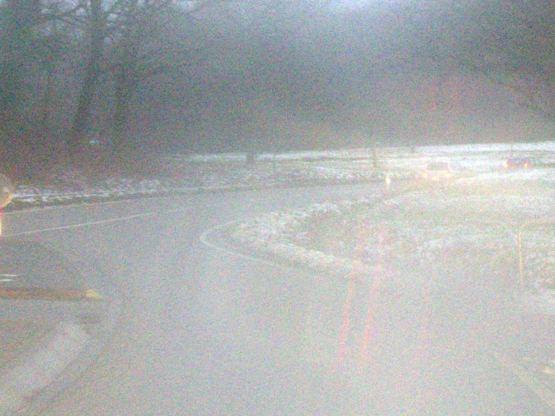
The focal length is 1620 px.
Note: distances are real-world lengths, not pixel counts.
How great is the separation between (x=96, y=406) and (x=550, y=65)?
39.7m

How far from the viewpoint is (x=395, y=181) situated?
228 ft

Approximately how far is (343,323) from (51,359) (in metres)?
5.16

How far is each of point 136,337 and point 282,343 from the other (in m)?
1.33

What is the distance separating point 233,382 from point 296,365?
1.14 metres

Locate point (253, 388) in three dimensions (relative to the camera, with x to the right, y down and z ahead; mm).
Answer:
(-165, 1270, 11421)

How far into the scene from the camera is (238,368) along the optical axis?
41.1 ft

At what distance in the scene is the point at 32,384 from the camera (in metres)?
10.6

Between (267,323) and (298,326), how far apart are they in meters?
0.36

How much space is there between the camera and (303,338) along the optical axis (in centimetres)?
1487

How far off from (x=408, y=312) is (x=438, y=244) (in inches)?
491

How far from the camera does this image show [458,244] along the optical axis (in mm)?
28826

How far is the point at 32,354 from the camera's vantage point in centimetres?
1196

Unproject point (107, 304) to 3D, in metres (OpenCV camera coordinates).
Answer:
(-1.89, 1.06, 18.07)

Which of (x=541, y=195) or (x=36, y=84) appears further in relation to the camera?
(x=36, y=84)

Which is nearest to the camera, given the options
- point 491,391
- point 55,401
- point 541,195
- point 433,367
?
point 55,401

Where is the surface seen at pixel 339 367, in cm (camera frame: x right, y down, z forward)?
(50, 128, 1302)

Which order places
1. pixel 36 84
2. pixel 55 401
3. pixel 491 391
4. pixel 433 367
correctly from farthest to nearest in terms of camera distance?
1. pixel 36 84
2. pixel 433 367
3. pixel 491 391
4. pixel 55 401

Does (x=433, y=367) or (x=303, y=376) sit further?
(x=433, y=367)

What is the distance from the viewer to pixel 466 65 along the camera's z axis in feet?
156

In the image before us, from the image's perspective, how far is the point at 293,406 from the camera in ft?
34.6

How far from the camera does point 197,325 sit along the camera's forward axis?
50.9 feet

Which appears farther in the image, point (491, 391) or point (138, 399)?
point (491, 391)
